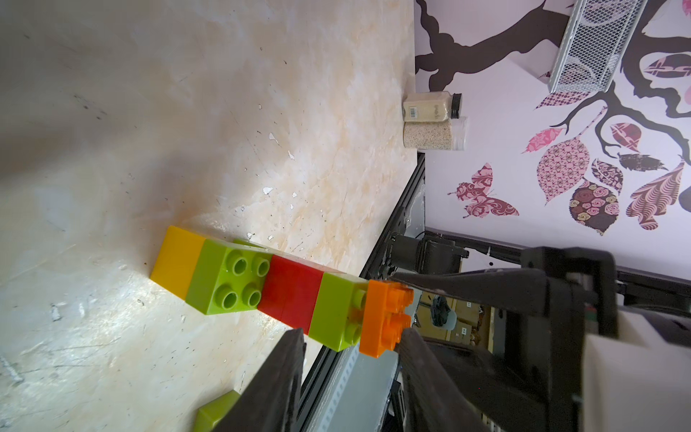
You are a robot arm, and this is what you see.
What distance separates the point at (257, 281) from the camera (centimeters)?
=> Maybe 14.2 centimeters.
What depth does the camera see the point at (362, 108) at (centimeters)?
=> It's 34.3 centimeters away.
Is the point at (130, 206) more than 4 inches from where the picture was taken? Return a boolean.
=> True
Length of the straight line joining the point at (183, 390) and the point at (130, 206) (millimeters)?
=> Looks like 127 millimeters.
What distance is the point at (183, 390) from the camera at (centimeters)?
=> I'd estimate 16.8 centimeters.
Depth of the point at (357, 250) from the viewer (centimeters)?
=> It's 39.3 centimeters away.
